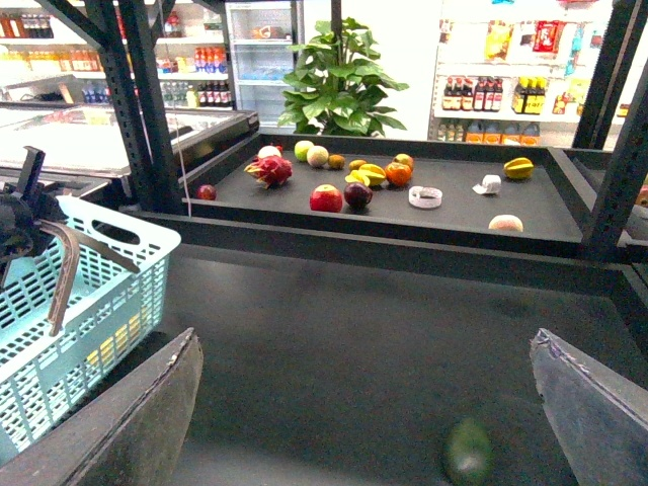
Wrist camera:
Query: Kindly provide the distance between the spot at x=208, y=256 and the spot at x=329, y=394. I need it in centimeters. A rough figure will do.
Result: That's roughly 50 cm.
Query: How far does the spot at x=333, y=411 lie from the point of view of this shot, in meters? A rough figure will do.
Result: Roughly 0.60 m from the viewpoint.
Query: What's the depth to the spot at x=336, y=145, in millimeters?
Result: Roughly 1643 mm from the viewpoint.
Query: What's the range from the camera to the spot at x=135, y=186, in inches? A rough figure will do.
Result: 41 in or so.
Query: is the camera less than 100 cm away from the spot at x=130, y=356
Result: Yep
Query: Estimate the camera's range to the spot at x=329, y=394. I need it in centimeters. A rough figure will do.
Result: It's 63 cm away.
